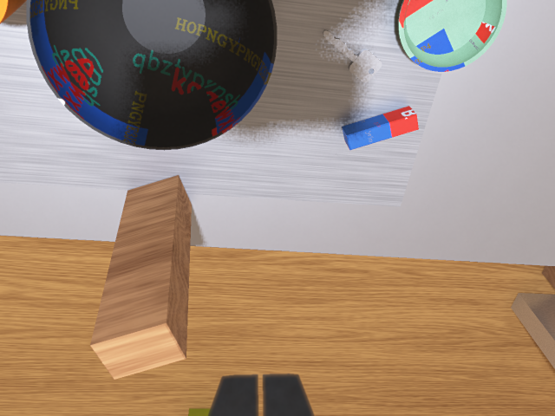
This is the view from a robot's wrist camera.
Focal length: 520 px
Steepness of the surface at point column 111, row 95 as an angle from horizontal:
63 degrees
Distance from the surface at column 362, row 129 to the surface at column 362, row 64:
4.6 centimetres
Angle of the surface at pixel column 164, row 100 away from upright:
35 degrees
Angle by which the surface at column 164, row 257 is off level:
90 degrees
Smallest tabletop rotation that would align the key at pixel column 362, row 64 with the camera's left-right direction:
39 degrees
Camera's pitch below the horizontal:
57 degrees
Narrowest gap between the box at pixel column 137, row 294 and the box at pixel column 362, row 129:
12.9 centimetres
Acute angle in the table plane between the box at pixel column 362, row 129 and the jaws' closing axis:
16 degrees
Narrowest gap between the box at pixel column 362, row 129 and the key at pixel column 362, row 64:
2.9 centimetres
